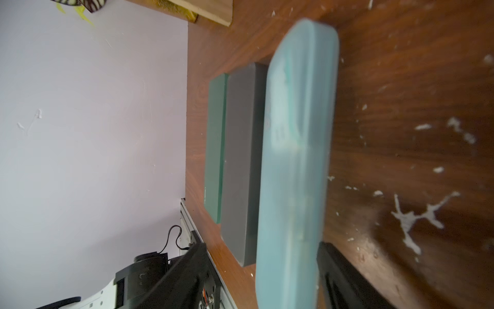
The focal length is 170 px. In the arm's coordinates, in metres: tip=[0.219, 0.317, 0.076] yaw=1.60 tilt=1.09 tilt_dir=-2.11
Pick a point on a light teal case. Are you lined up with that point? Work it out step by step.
Light teal case: at (301, 86)
Where the gripper would land if it went straight down: (296, 241)
Error right in the picture ≈ 0.006 m
Error up in the picture ≈ 0.091 m
Picture right, in the arm's axes = (cos(yaw), sin(yaw)) = (cos(1.60), sin(1.60)) = (-0.029, 1.000)
Picture up, in the arm's axes = (-sin(yaw), cos(yaw)) = (-1.000, -0.029)
Move = error right × picture right + error up × picture up = 0.006 × (-0.029, 1.000) + 0.091 × (-1.000, -0.029) = (-0.091, 0.003) m
New position = tip + move = (0.219, 0.317) + (-0.091, 0.003) = (0.128, 0.320) m
Length of the move = √((-0.091)² + 0.003²) = 0.091 m
Lined up (within 0.02 m)? 0.091 ≥ 0.02, so no
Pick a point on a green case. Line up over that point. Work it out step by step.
Green case: at (217, 100)
Where the gripper would land if it went straight down: (296, 241)
Error right in the picture ≈ -0.160 m
Error up in the picture ≈ 0.131 m
Picture right, in the arm's axes = (cos(yaw), sin(yaw)) = (cos(1.60), sin(1.60)) = (-0.029, 1.000)
Picture up, in the arm's axes = (-sin(yaw), cos(yaw)) = (-1.000, -0.029)
Move = error right × picture right + error up × picture up = -0.160 × (-0.029, 1.000) + 0.131 × (-1.000, -0.029) = (-0.126, -0.164) m
New position = tip + move = (0.219, 0.317) + (-0.126, -0.164) = (0.093, 0.153) m
Length of the move = √((-0.126)² + (-0.164)²) = 0.207 m
Lined up already (within 0.02 m)? 0.207 ≥ 0.02, so no
